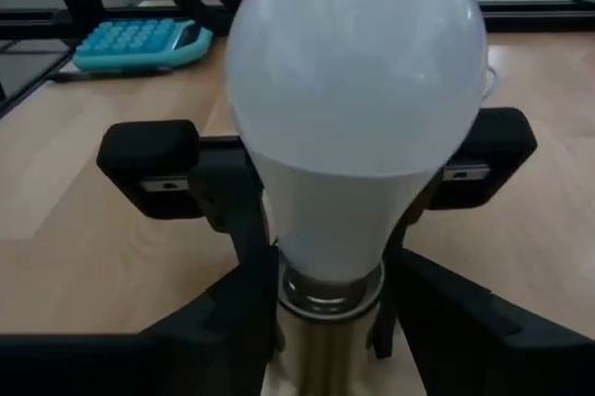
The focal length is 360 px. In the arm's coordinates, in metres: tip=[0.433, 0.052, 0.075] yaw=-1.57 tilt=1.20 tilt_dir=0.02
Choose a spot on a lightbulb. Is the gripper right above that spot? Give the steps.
Lightbulb: pixel (356, 72)
Where the gripper would land: (327, 375)
Gap right in the picture: about 0.001 m
Gap up in the picture: about -0.013 m, after correcting for the viewing angle (in raw pixels, the point is above the landing spot)
Picture right, in the arm's axes = (cos(yaw), sin(yaw)) = (cos(-1.57), sin(-1.57)) = (0.001, -1.000)
Picture up, in the arm's axes = (-sin(yaw), cos(yaw)) = (1.000, 0.001)
Move = gap right * picture right + gap up * picture up = 0.001 * (0.001, -1.000) + (-0.013) * (1.000, 0.001) = (-0.013, -0.001) m
New position = tip + move = (0.433, 0.052) + (-0.013, -0.001) = (0.420, 0.051) m
Length of the move = sqrt((-0.013)^2 + (-0.001)^2) = 0.013 m
Lined up (within 0.02 m)? 0.013 < 0.02, so yes
